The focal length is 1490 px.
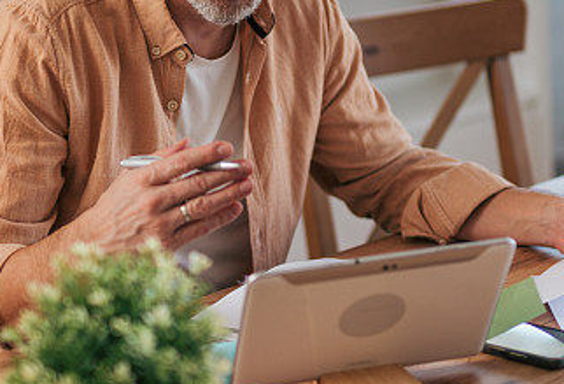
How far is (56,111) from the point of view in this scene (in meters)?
1.63

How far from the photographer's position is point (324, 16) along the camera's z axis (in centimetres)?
189

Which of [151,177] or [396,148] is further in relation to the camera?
[396,148]

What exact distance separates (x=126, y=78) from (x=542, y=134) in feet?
6.01

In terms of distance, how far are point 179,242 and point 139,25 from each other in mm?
362

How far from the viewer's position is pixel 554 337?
1.39 meters

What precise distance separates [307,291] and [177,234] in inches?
9.8

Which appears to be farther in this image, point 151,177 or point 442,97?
point 442,97

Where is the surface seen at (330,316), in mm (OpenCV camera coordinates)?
(40, 104, 1250)

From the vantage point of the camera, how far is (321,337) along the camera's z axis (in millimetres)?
1264

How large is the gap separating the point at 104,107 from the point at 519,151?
763mm

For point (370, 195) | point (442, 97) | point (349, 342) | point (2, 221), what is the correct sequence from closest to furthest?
point (349, 342) < point (2, 221) < point (370, 195) < point (442, 97)

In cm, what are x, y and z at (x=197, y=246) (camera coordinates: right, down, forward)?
(-10, 7, 183)

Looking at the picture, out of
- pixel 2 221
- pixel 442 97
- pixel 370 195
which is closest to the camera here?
pixel 2 221

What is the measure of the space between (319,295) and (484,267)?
15 centimetres

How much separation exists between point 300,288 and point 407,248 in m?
0.53

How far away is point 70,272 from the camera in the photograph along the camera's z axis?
1013mm

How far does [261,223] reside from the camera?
1843mm

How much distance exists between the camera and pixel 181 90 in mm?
1739

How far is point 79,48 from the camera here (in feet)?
5.40

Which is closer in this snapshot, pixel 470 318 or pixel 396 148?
pixel 470 318

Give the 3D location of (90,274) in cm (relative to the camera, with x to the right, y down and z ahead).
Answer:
(-13, 6, 101)

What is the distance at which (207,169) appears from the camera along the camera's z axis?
4.61 feet
